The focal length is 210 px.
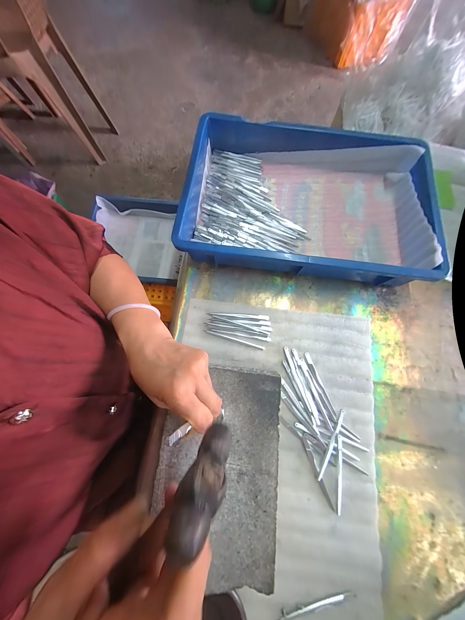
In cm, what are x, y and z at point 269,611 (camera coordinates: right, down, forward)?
(4.6, 37.9, 25.8)

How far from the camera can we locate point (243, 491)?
9.82 inches

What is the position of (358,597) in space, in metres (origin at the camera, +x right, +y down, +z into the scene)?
(0.162, 0.371, 0.265)

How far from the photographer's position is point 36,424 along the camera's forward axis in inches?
7.04

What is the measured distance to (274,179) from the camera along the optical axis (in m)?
0.440

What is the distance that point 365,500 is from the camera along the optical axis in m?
0.294

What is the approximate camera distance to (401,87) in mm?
679

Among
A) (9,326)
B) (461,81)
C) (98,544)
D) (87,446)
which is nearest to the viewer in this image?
(98,544)

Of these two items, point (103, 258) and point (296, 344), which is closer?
point (103, 258)

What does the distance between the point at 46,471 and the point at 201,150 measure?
535 millimetres

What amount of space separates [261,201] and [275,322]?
24.5cm

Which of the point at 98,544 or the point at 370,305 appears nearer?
the point at 98,544

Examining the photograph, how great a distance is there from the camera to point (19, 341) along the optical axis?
175mm

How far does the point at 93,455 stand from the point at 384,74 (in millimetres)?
1230

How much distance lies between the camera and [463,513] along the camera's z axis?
297 millimetres

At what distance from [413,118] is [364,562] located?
1.173 metres

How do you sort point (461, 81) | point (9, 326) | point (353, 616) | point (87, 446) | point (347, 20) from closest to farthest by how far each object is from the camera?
point (9, 326) → point (87, 446) → point (353, 616) → point (461, 81) → point (347, 20)

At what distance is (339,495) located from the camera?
0.295 metres

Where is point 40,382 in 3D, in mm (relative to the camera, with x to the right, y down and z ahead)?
(-171, 65, 183)

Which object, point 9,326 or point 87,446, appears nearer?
point 9,326

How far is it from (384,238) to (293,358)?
30.4 centimetres

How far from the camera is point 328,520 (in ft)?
0.944

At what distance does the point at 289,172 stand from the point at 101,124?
165.0cm
